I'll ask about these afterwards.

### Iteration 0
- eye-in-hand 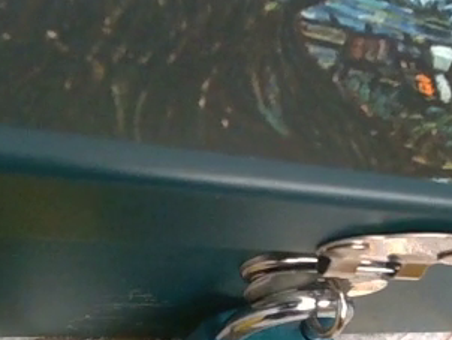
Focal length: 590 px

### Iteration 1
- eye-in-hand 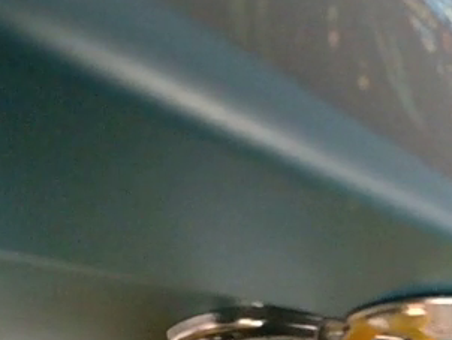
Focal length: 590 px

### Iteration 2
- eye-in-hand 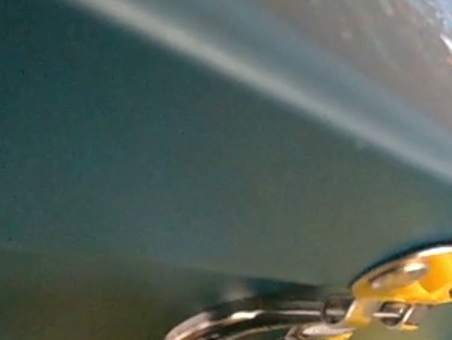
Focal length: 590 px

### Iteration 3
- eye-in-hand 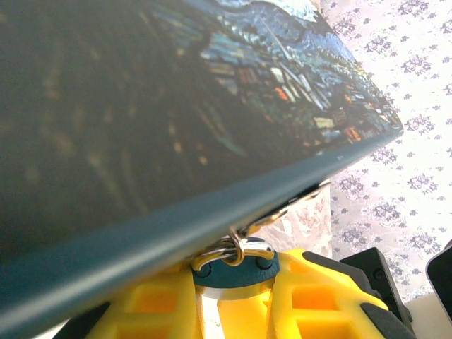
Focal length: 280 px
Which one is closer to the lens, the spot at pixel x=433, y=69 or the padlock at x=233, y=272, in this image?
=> the padlock at x=233, y=272
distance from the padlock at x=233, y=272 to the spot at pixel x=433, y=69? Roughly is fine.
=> 63 centimeters
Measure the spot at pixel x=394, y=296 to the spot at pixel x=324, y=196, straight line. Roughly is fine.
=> 40 centimeters
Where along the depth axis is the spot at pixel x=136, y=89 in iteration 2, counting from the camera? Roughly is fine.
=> 4 centimeters
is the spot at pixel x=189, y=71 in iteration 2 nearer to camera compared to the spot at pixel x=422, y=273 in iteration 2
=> yes
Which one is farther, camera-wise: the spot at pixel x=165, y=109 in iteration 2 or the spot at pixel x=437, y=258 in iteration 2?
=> the spot at pixel x=437, y=258 in iteration 2
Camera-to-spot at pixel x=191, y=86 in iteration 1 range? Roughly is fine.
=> 3 centimeters
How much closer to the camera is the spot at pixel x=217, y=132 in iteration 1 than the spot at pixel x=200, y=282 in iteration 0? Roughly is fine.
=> 5 centimeters
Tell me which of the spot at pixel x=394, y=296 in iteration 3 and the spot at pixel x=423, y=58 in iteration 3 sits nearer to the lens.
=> the spot at pixel x=394, y=296 in iteration 3
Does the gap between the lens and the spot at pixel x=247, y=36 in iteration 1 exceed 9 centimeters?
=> no
